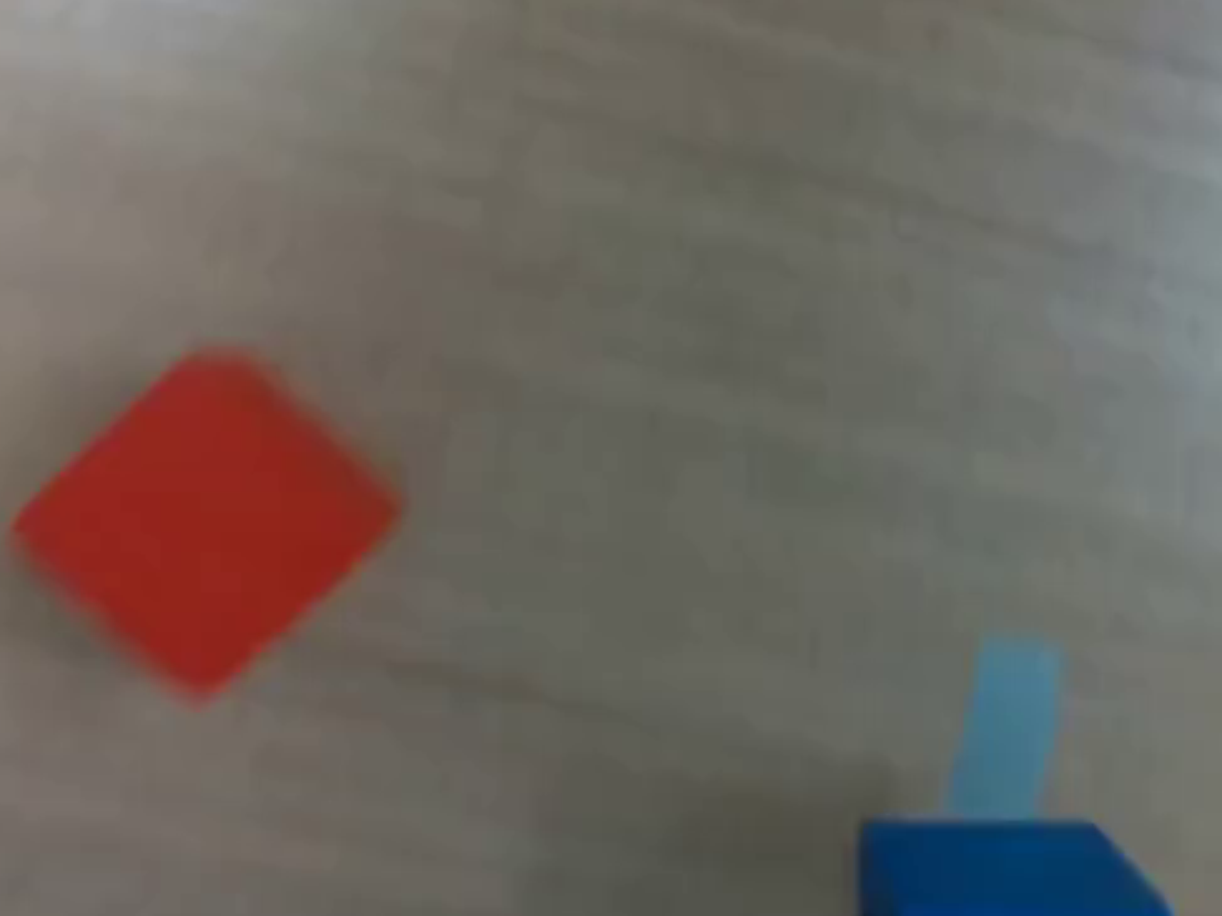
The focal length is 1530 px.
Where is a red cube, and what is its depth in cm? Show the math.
Pixel: (217, 510)
Edges: (114, 427), (300, 613)
Size in the image = √((300 - 114)² + (613 - 427)²) = 263 px
True size ≈ 2.4 cm
Distance = focal length × true size / size in the image = 1530 × 2.4 / 263 = 14.0 cm
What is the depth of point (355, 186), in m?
0.168
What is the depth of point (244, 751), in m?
0.177
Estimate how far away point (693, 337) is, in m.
0.174
